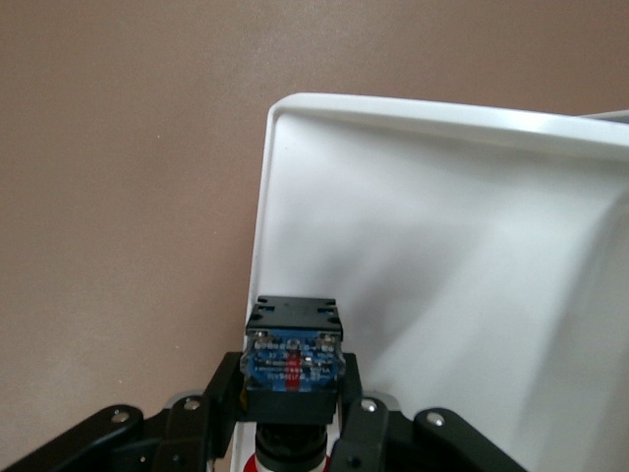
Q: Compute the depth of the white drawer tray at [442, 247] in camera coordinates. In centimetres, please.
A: 16.5cm
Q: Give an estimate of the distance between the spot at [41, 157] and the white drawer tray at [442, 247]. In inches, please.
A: 11.6in
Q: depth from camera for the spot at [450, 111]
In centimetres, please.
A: 12.9cm
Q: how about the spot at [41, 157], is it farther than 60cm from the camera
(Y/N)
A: N
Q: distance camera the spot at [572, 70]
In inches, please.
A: 10.9in
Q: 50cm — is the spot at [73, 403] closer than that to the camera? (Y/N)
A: Y
